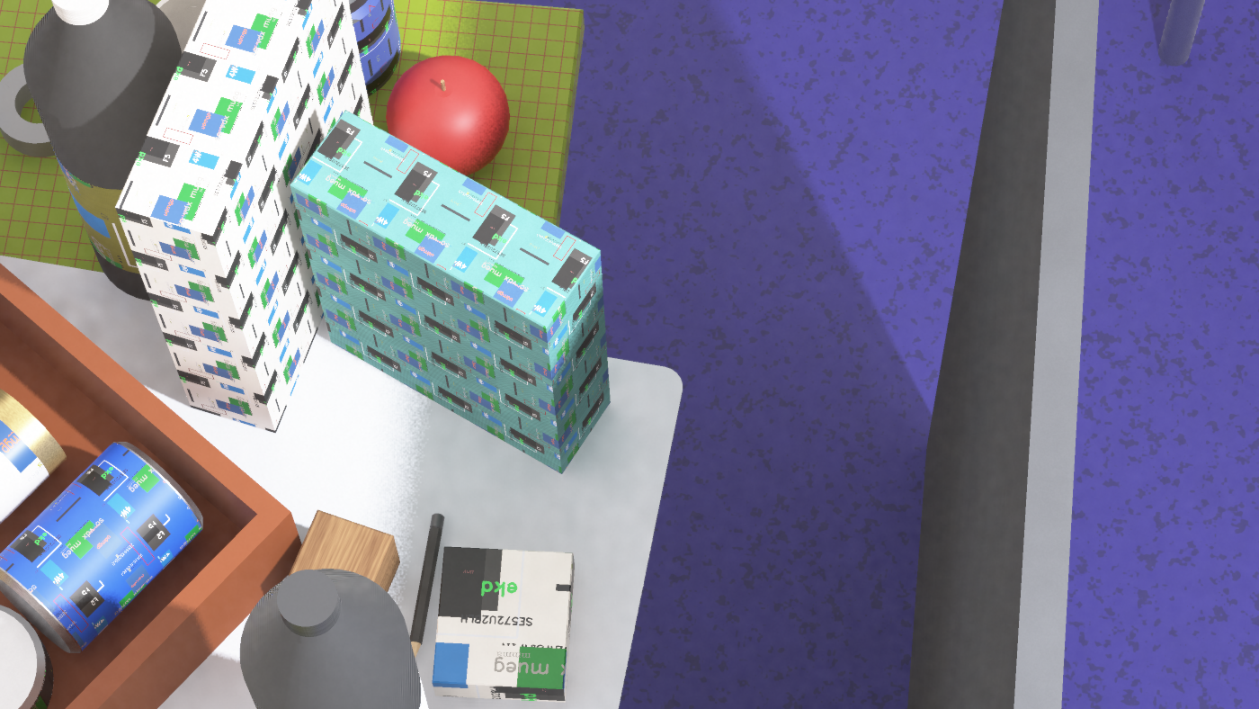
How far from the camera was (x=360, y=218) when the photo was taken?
1759mm

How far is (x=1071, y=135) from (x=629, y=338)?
51.75 inches

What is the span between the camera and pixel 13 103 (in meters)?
2.019

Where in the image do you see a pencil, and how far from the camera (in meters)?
[426, 581], 1.894 meters

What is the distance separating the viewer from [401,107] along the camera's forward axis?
6.444 ft

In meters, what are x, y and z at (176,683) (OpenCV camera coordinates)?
(-0.267, 0.194, 1.872)

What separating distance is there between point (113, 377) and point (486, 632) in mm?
267

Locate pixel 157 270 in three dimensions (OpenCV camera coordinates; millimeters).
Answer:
(-262, -47, 1761)

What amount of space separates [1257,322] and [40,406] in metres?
1.207

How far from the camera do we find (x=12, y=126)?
201.3 centimetres

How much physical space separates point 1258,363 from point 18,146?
3.869ft

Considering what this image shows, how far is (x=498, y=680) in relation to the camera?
1.848 metres

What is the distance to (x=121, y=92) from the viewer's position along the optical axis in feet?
5.766

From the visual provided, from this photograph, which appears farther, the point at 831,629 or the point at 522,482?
the point at 831,629

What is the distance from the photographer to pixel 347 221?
176.6 centimetres

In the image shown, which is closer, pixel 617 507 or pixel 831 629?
pixel 617 507

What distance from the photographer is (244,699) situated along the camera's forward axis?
6.150ft

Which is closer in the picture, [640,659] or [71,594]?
[71,594]
